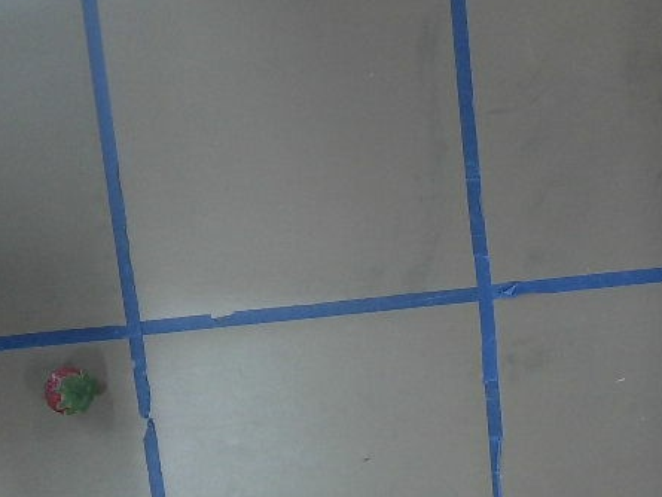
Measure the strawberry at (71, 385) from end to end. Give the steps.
True span ~ 3.2 cm
Endpoints: (55, 411), (82, 371)
Apparent span = sqrt((82 - 55)**2 + (411 - 371)**2) = 48 px
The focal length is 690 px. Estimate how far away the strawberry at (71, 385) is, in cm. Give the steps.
Depth = focal length * true span / apparent span = 690 * 3.2 / 48 = 46.0 cm
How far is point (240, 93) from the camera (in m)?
0.460
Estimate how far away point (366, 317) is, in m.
0.478
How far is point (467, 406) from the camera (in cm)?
48.4
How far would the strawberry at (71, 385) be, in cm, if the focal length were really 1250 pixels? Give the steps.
Depth = focal length * true span / apparent span = 1250 * 3.2 / 48 = 83.3 cm
